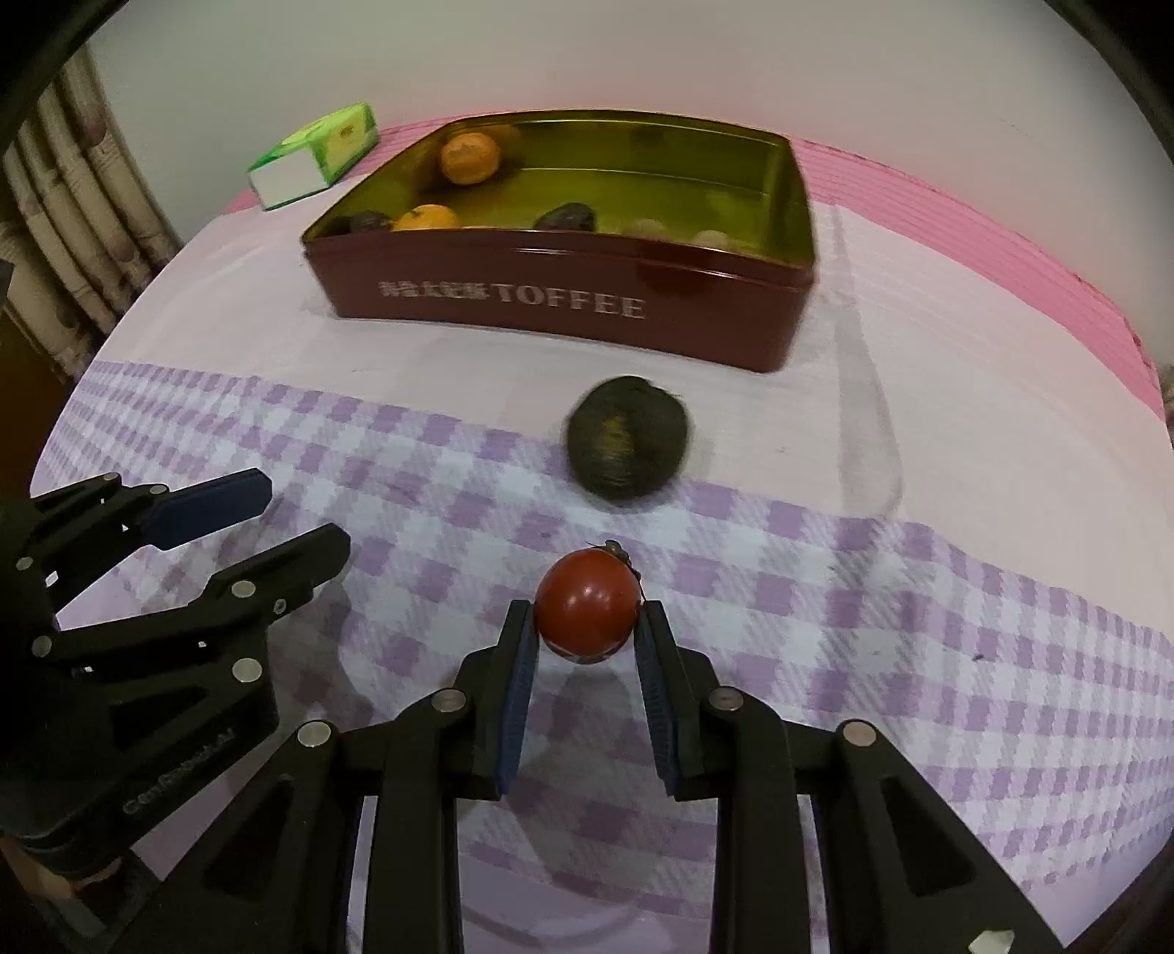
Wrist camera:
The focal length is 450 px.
Would a ruler show the dark green-black fruit at pixel 625,439 as wider than 20 millimeters?
[A] Yes
[B] No
Answer: A
Measure the width of the red tomato at pixel 588,597 from the image.
[A] 26 millimeters
[B] 47 millimeters
[C] 153 millimeters
[D] 85 millimeters
Answer: A
Tell me the distance from the viewpoint to the dark green-black fruit at pixel 625,439.
[A] 89 millimeters
[B] 130 millimeters
[C] 61 millimeters
Answer: B
Q: distance between the dark green-black fruit at pixel 625,439 and the red tomato at pixel 588,597?
[A] 48 millimeters
[B] 28 millimeters
[C] 80 millimeters
Answer: A
